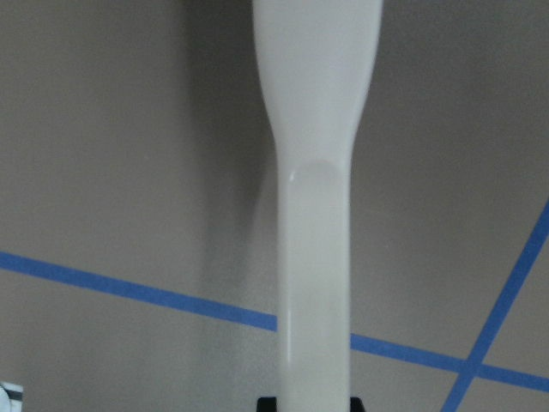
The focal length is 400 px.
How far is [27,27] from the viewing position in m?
0.18

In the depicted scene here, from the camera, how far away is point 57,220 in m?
0.21

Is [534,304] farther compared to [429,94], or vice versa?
[534,304]

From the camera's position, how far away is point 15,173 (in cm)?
20.0

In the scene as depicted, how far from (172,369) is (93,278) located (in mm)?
72

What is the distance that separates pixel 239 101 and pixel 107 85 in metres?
0.06

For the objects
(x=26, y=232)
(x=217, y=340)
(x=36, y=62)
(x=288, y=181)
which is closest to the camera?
(x=288, y=181)

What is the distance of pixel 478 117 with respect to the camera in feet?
0.66

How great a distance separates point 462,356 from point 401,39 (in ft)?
0.62

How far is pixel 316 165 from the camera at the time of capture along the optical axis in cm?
10.8

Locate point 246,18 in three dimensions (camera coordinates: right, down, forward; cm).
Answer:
(-1.3, -8.7, 18.5)

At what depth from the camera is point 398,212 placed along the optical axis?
0.705 feet

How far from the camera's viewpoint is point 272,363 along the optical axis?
9.37 inches

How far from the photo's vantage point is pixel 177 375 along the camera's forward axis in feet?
0.78

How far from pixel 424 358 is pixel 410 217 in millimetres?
92

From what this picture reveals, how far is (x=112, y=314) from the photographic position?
22.5 centimetres

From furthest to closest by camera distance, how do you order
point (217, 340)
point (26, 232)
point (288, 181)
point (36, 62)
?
point (217, 340) > point (26, 232) > point (36, 62) > point (288, 181)

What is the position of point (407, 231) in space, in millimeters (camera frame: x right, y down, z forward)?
(72, 15, 218)

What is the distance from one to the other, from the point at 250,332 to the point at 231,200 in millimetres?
81

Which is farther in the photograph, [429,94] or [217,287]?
[217,287]

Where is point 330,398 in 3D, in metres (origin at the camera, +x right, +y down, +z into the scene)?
(0.016, 0.057, 0.116)

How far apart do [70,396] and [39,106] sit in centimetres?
17.0

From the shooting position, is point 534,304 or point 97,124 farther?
point 534,304
